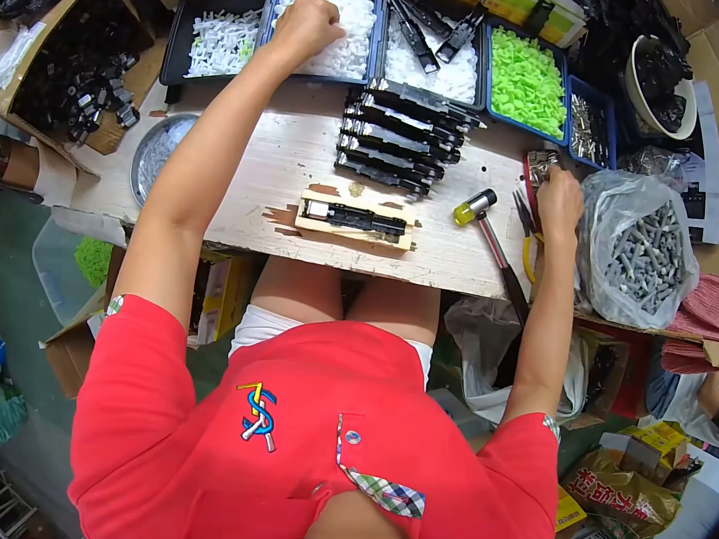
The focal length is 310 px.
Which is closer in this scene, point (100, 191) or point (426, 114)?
point (426, 114)

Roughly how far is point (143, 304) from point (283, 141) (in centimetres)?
28.2

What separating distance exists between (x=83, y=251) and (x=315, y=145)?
114.3 cm

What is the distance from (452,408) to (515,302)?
0.815m

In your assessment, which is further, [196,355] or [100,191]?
[196,355]

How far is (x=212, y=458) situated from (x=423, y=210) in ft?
1.147

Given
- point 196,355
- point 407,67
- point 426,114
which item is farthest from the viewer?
point 196,355

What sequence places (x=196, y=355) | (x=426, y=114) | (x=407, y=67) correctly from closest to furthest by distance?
(x=426, y=114)
(x=407, y=67)
(x=196, y=355)

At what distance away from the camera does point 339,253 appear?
0.380m

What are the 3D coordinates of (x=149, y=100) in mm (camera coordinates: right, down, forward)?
(-316, -257, 341)

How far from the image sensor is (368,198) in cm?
37.9

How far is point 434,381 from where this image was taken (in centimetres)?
108.3

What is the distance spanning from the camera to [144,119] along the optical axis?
0.341 meters

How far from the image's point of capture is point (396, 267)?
15.22 inches

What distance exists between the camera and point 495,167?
0.394m

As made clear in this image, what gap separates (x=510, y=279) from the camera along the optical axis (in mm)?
392

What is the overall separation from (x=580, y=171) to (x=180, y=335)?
22.86 inches

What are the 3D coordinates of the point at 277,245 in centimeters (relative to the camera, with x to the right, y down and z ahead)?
(-10.1, -3.0, 37.2)

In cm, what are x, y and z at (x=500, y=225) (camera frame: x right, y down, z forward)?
(20.0, -5.9, 40.3)

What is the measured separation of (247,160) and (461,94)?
291 millimetres

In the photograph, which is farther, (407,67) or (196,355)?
(196,355)

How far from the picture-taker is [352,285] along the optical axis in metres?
0.600

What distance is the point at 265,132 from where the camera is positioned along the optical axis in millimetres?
365
